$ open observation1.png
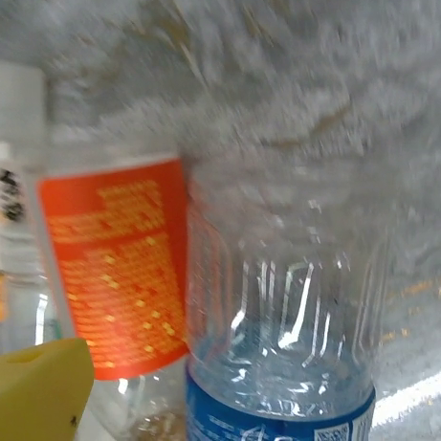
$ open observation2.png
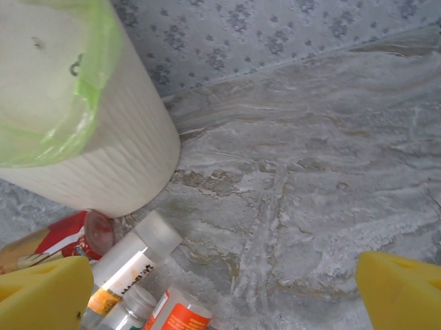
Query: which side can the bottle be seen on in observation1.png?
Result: right
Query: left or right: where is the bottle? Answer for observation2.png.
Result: left
